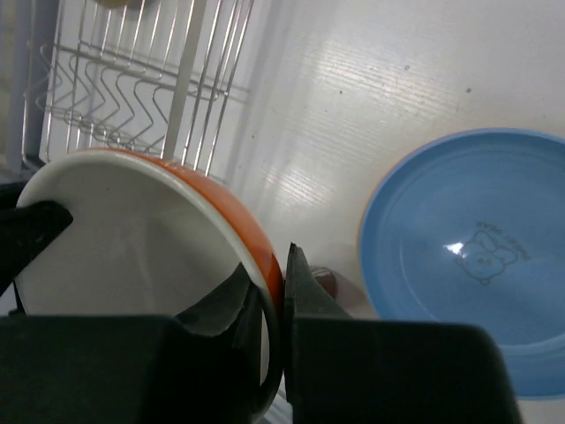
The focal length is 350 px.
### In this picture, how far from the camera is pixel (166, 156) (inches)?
12.2 in

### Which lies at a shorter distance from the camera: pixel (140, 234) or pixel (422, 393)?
Pixel (422, 393)

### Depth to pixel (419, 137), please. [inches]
12.1 in

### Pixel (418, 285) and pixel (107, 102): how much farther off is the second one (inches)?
7.9 in

